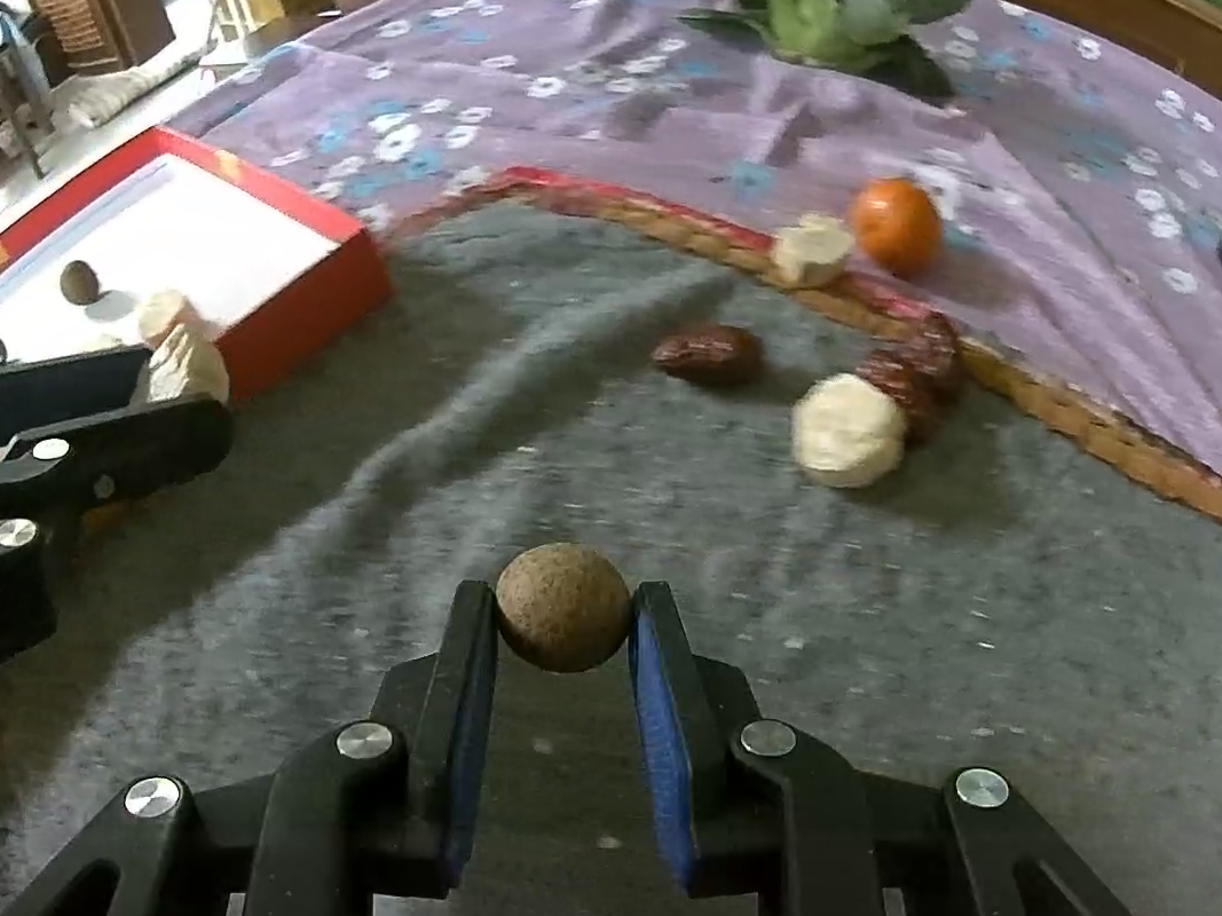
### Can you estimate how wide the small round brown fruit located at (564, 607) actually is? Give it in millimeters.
I'd estimate 23 mm.

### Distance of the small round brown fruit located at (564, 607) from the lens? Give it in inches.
4.3 in from the camera.

